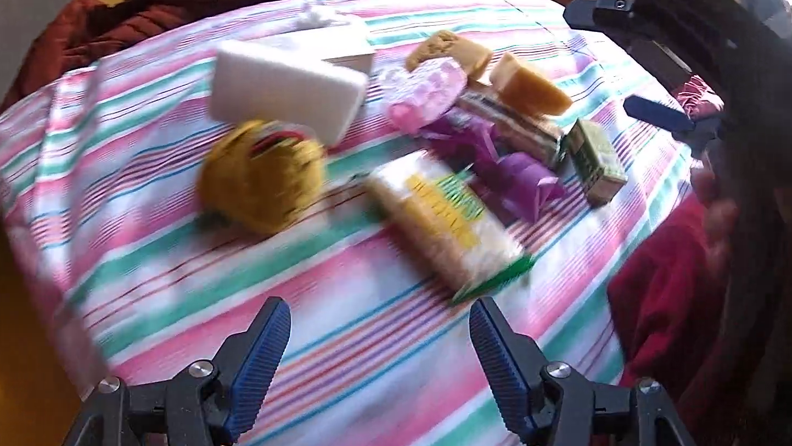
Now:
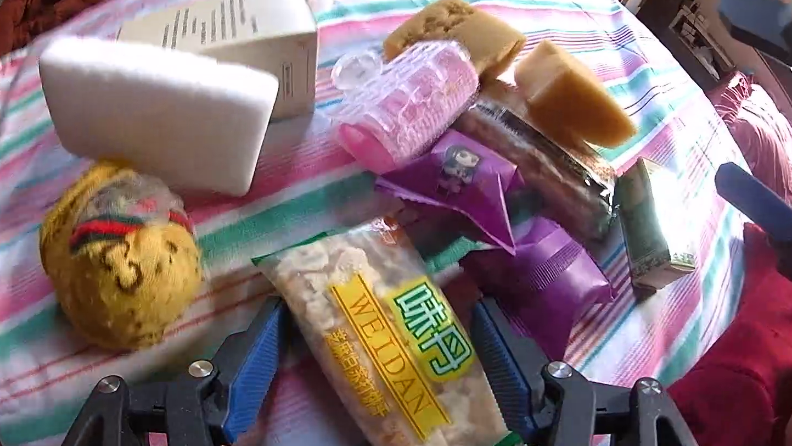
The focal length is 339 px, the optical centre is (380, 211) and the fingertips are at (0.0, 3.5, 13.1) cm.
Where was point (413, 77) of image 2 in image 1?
[429, 77]
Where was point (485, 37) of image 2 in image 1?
[467, 53]
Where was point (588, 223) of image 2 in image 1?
[545, 158]
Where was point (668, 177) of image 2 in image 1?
[609, 134]
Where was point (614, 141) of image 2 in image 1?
[557, 112]
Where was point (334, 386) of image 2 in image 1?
[410, 232]
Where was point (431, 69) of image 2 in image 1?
[438, 73]
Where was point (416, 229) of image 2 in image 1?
[442, 155]
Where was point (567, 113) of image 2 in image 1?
[524, 96]
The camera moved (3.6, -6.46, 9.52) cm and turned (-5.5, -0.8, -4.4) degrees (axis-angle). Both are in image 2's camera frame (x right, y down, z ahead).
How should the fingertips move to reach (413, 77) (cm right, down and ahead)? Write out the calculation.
In image 1: (429, 77)
Lens distortion: too large to triangulate
Depth ≈ 14.2 cm
Right of the camera ≈ 1.5 cm
Down from the camera ≈ -6.0 cm
From the fingertips = (right, down, depth) - fingertips = (1.5, -6.0, 14.2) - (0.0, 3.5, 13.1) = (1.5, -9.5, 1.1) cm
Between the fingers? no
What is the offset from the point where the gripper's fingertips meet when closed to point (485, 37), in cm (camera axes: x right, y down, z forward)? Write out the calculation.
In image 1: (467, 53)
Lens distortion: too large to triangulate
Depth ≈ 17.6 cm
Right of the camera ≈ 6.3 cm
Down from the camera ≈ -10.4 cm
From the fingertips = (right, down, depth) - fingertips = (6.3, -10.4, 17.6) - (0.0, 3.5, 13.1) = (6.3, -13.9, 4.5) cm
Between the fingers? no
